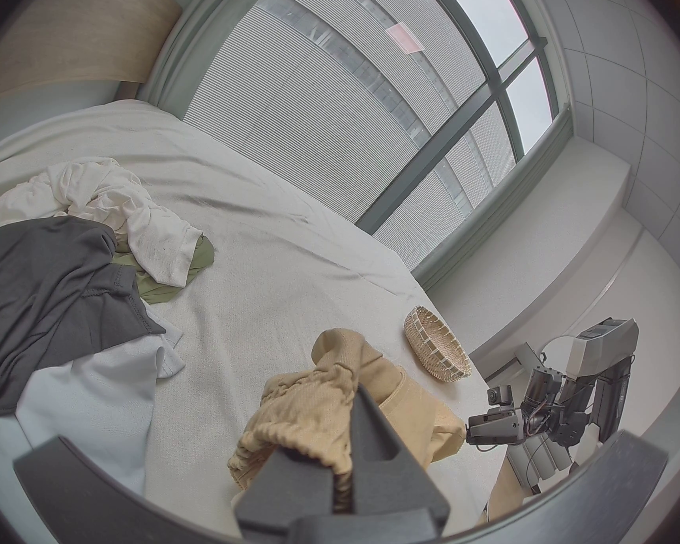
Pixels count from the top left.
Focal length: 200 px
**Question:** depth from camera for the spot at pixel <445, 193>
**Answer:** Roughly 146 cm

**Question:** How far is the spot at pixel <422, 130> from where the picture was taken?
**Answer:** Roughly 121 cm

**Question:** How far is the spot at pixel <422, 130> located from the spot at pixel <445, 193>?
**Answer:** Roughly 51 cm

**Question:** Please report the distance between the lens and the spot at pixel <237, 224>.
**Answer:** Roughly 42 cm

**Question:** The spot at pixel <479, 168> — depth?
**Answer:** Roughly 140 cm

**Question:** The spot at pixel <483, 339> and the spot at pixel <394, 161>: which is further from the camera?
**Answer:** The spot at pixel <483, 339>

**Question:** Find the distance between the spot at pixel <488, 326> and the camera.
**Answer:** Roughly 161 cm

